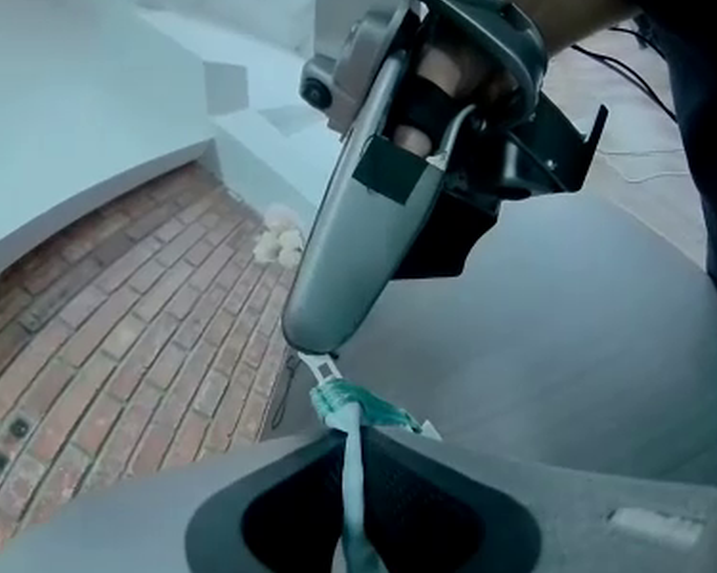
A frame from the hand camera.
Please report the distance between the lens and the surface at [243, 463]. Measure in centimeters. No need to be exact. around 7 cm
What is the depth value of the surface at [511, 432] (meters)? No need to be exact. around 0.23 m
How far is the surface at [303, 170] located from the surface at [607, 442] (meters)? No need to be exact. around 1.31 m
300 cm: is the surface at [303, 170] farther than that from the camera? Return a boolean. false
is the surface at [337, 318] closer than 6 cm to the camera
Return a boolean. false
